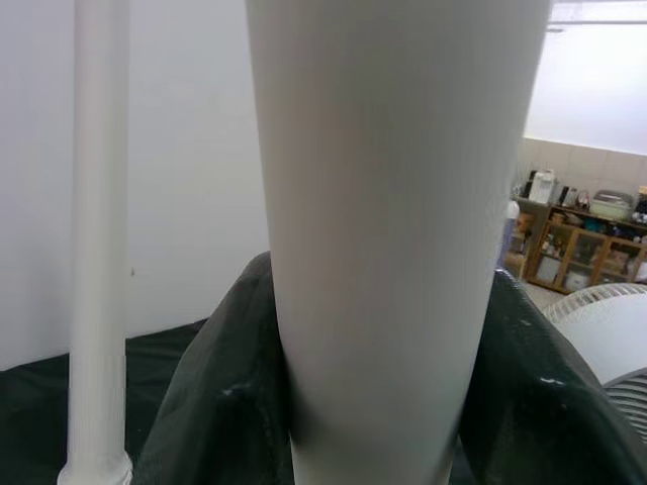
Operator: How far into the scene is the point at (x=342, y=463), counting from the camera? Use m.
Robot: 0.065 metres
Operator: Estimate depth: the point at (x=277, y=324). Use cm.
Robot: 6.5 centimetres
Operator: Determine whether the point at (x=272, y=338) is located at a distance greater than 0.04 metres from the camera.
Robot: Yep
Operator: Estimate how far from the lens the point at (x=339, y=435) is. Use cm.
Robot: 6.2 centimetres
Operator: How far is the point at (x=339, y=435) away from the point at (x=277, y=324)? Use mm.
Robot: 19 millimetres
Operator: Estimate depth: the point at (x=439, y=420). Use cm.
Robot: 6.2 centimetres
